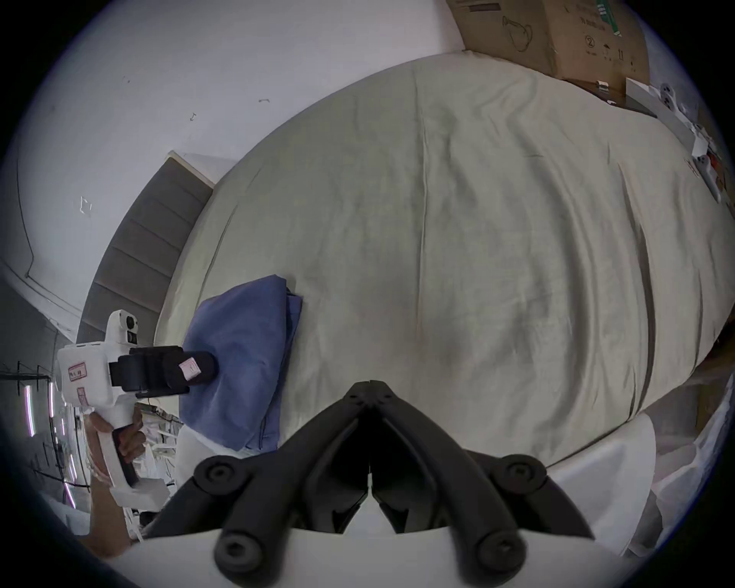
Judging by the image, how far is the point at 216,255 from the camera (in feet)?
1.380

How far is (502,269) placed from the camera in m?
0.147

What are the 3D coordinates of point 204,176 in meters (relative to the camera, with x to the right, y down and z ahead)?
(-0.953, -0.693, 0.916)

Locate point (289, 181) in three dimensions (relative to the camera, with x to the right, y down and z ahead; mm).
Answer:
(-155, -225, 379)

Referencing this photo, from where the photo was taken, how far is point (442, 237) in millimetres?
182

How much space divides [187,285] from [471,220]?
68.9cm

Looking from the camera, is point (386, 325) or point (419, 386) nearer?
point (419, 386)

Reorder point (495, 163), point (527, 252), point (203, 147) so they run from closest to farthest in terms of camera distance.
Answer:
point (527, 252) → point (495, 163) → point (203, 147)

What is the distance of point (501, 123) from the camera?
0.201 m

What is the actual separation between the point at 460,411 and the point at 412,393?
3.7cm

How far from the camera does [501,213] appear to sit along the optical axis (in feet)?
0.534

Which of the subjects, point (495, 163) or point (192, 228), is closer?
point (495, 163)

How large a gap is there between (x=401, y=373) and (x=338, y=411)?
0.088 m

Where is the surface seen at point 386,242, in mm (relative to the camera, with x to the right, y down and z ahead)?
(19, -51, 208)

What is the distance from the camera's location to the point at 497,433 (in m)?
0.109

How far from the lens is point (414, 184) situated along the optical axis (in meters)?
0.222

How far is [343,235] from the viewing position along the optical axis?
0.240 meters

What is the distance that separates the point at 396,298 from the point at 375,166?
0.202 m

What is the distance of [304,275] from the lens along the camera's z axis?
9.62 inches

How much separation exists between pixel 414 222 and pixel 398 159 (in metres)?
0.122

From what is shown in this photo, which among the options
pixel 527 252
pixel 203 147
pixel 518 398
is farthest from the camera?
pixel 203 147

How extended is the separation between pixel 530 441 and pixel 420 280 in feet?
0.494

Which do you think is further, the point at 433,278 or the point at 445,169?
the point at 445,169
